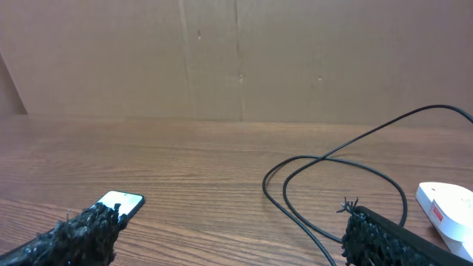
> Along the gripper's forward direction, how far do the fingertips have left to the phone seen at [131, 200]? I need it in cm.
Close to 22.5 cm.
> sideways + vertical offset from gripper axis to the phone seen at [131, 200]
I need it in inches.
The gripper should go 6.4 in to the left and 7.2 in down.
